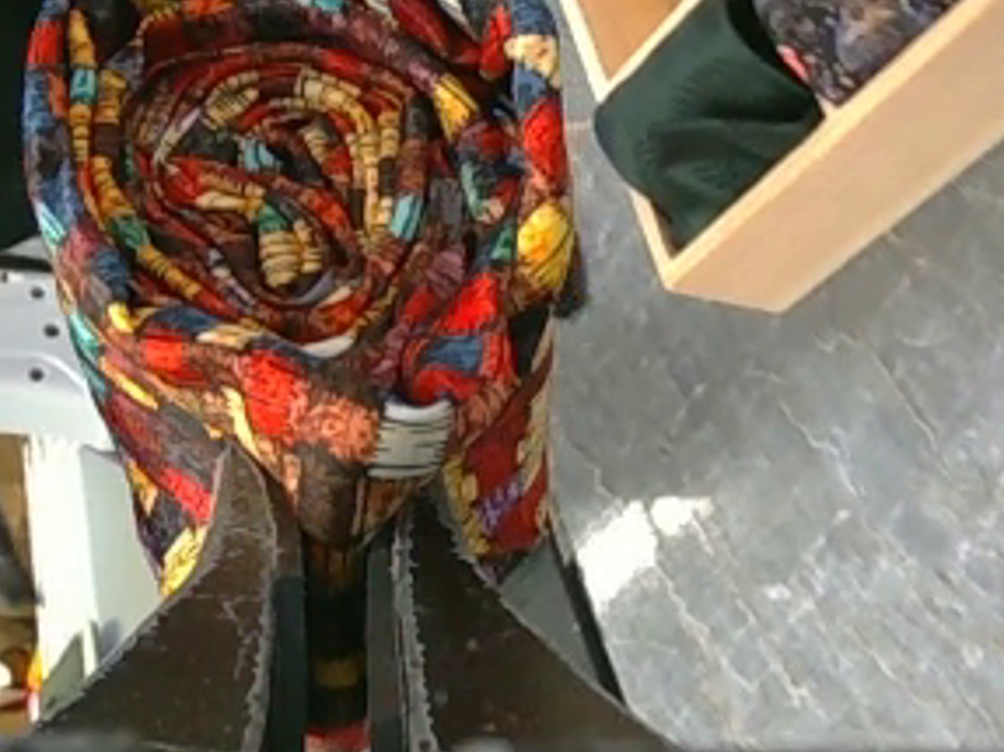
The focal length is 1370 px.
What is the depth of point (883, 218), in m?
0.42
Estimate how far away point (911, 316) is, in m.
0.41
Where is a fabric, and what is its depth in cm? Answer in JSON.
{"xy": [295, 113], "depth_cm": 15.7}
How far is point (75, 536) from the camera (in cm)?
102.2
